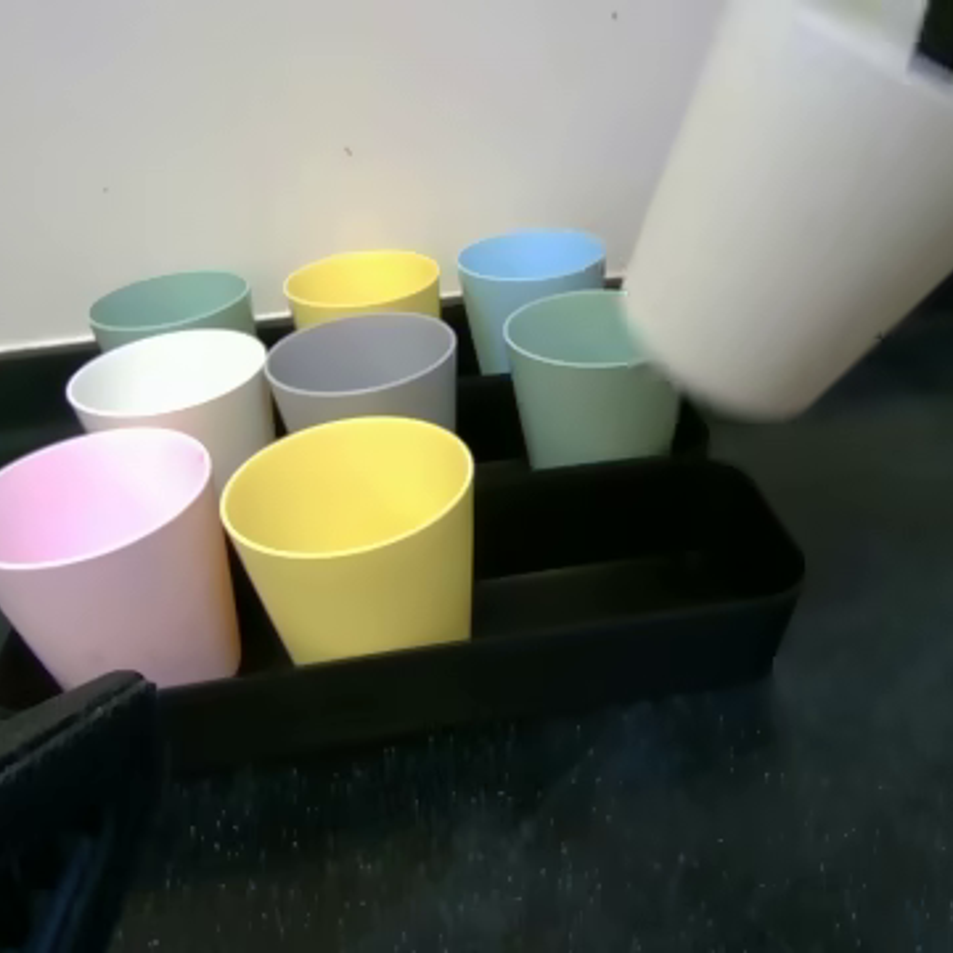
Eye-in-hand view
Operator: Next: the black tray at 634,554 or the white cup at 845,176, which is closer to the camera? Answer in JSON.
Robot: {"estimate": "white cup"}
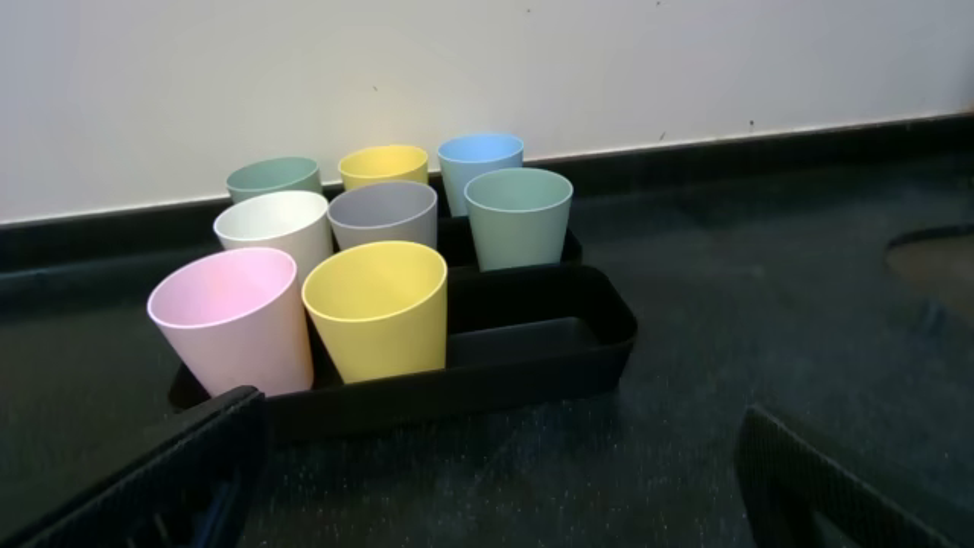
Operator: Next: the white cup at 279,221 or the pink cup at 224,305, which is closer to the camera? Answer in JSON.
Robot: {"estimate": "pink cup"}
